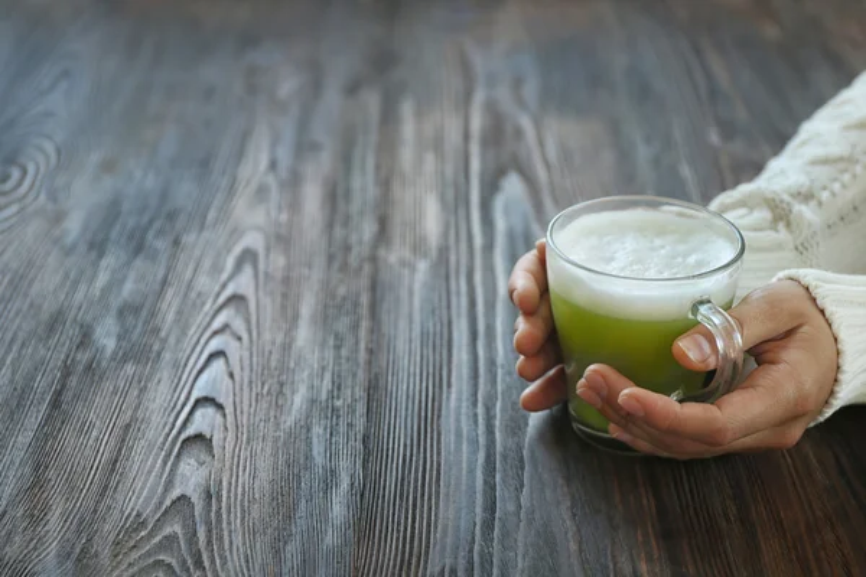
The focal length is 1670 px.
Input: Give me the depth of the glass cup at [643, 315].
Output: ~69.8 cm
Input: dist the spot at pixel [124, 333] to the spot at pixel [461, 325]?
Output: ~17.0 cm
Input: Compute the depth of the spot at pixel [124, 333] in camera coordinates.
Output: ~84.1 cm
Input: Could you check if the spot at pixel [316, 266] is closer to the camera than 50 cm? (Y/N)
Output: N
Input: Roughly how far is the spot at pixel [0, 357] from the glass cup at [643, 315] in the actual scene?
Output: ~32.4 cm
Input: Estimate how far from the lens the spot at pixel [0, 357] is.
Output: ~81.9 cm
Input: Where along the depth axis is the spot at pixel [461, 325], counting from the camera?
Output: ~84.9 cm
